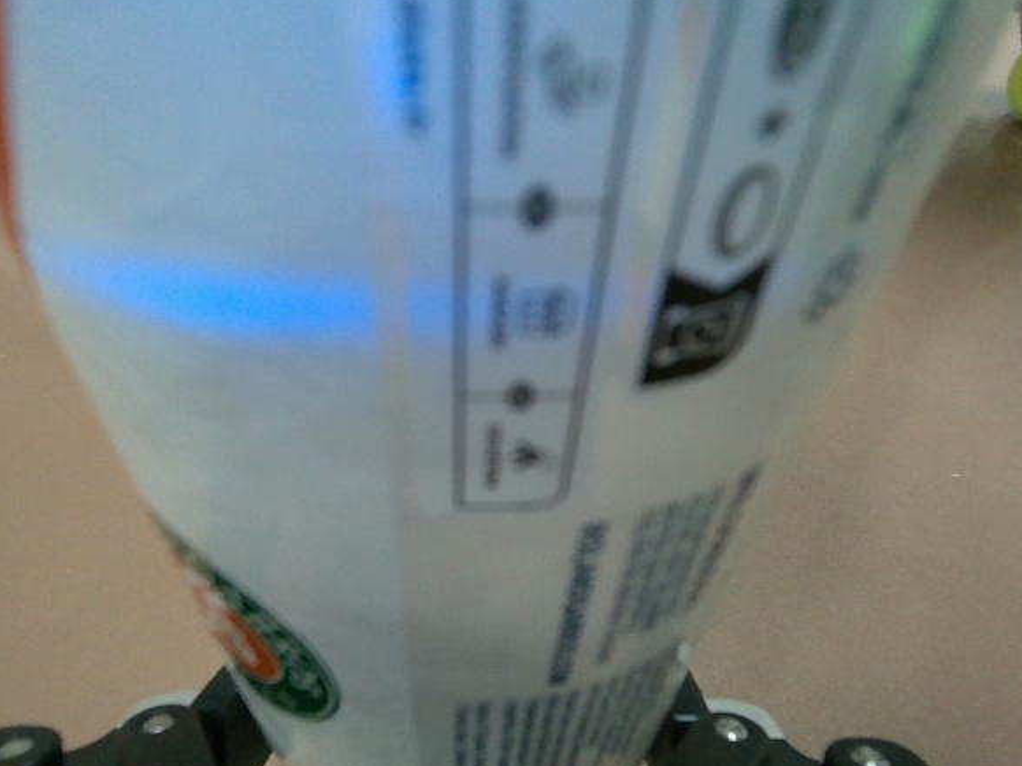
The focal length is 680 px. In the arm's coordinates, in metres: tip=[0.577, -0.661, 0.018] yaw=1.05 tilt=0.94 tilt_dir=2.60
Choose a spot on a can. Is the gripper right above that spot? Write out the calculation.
Can: at (469, 341)
Going straight down, the gripper lands at: (466, 709)
Error right in the image ≈ 0.005 m
Error up in the image ≈ -0.041 m (measured parallel to the ground, though from here the point appears above the landing spot)
Image right, in the arm's axes = (cos(yaw), sin(yaw)) = (cos(1.05), sin(1.05)) = (0.498, 0.867)
Image up, in the arm's axes = (-sin(yaw), cos(yaw)) = (-0.867, 0.498)
Move = error right × image right + error up × image up = 0.005 × (0.498, 0.867) + (-0.041) × (-0.867, 0.498) = (0.038, -0.016) m
Goal = tip + move = (0.577, -0.661) + (0.038, -0.016) = (0.615, -0.677) m
Distance to move = √(0.038² + (-0.016)²) = 0.041 m
Lined up (within 0.02 m)? 0.041 ≥ 0.02, so no
